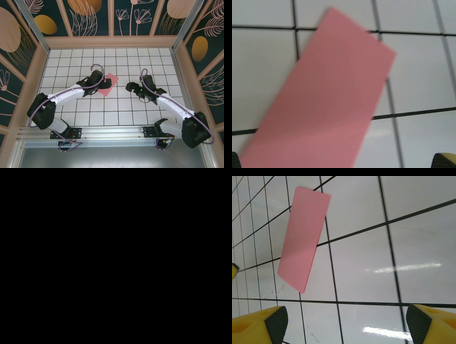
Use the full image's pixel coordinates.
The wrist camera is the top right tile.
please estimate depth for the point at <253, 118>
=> Around 6.9 in.
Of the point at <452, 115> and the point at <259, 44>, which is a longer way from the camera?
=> The point at <452, 115>.
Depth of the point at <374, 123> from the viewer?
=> Around 8.5 in.
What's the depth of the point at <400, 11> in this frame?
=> Around 10.4 in.
